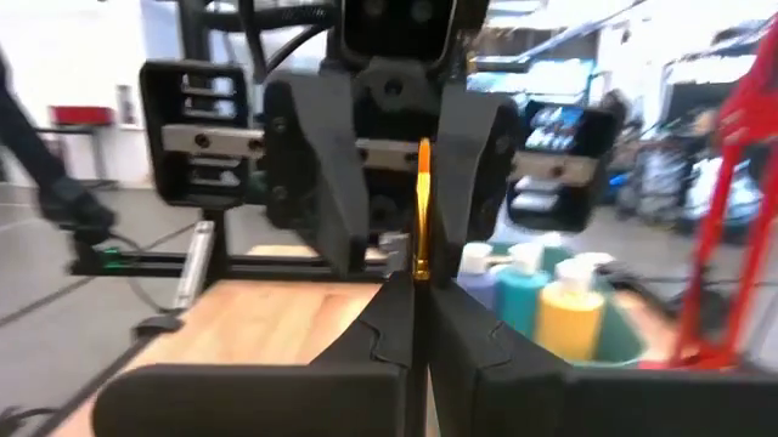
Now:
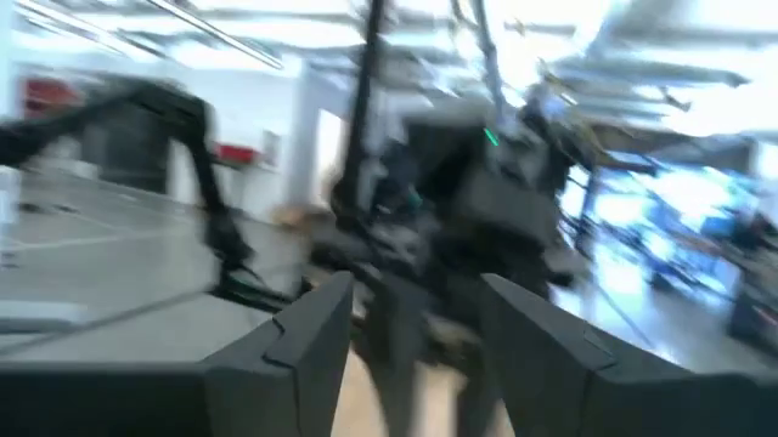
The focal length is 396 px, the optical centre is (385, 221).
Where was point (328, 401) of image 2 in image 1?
on the gripper
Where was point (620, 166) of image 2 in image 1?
[494, 69]
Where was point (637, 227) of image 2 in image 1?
hidden
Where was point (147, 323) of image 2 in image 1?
[23, 328]
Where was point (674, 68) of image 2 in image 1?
out of view
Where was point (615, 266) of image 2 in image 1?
hidden
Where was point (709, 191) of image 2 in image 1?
[568, 81]
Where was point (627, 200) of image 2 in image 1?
hidden
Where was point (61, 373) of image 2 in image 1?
on the gripper
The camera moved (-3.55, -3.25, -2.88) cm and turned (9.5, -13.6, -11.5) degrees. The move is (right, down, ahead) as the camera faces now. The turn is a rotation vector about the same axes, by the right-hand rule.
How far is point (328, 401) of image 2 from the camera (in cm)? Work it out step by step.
Same point in image 1: it moves with the camera, so can't triangulate
Estimated depth ≈ 7.9 cm
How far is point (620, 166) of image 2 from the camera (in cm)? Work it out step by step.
Same point in image 1: (494, 69)
Lens distortion: small
With the camera's turn undone = (494, 69) rotated by (-9.5, 13.6, 11.5) degrees = (621, 164)
Disparity in y = 164 − 166 = -2 px, too small to triangulate
Estimated depth ≈ 490.5 cm
